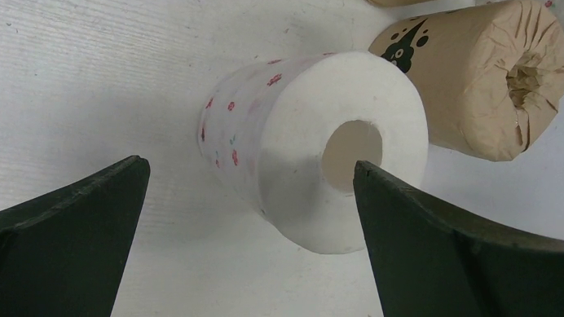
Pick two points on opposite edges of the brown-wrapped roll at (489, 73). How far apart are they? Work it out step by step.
Physical size ≈ 10.9 cm
Opposite edges: (448, 12), (534, 141)
Size in pixels = √((534 - 448)² + (141 - 12)²) = 155 px
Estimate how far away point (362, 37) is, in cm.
31.4
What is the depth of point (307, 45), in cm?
29.4
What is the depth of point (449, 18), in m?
0.254
